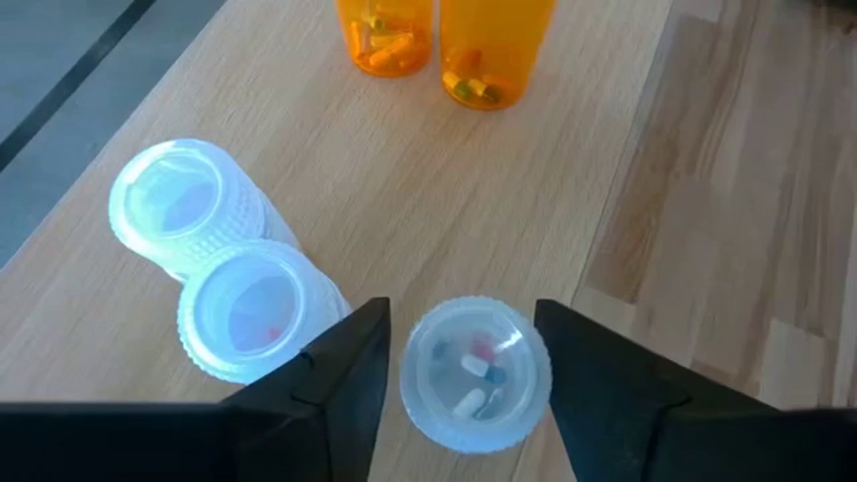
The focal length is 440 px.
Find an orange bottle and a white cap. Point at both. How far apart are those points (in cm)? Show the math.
Orange bottle: at (384, 24), depth ≈ 17.4 cm
White cap: at (260, 301), depth ≈ 9.6 cm
Difference in the image plane ≈ 10.3 cm
Depth difference = 17.4 - 9.6 = 7.8 cm
Total distance = √(difference in the image plane² + depth difference²) = √(10.3² + 7.8²) = 12.9 cm
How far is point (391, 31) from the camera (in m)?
0.177
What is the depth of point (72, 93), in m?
1.248
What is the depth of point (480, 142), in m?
0.179
